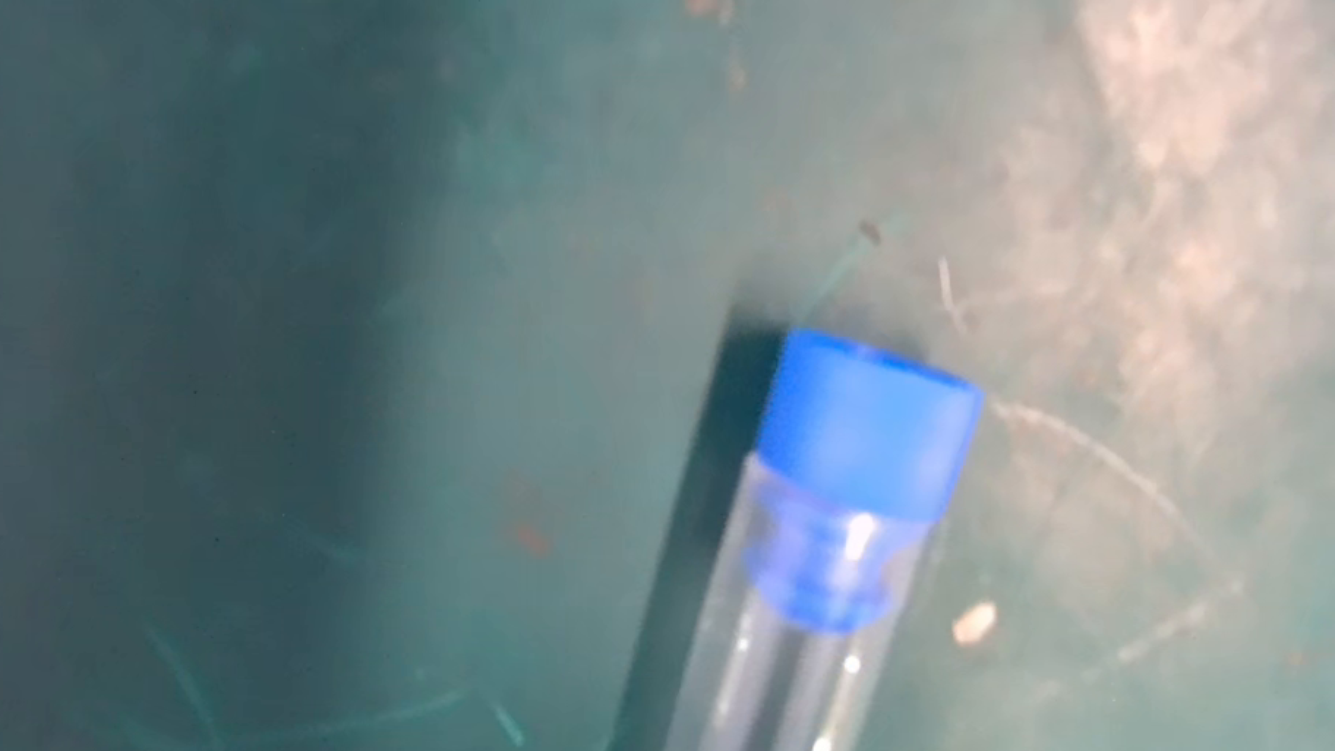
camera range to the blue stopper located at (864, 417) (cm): 7.8
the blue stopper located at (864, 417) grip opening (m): 0.012
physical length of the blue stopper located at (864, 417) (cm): 1.7
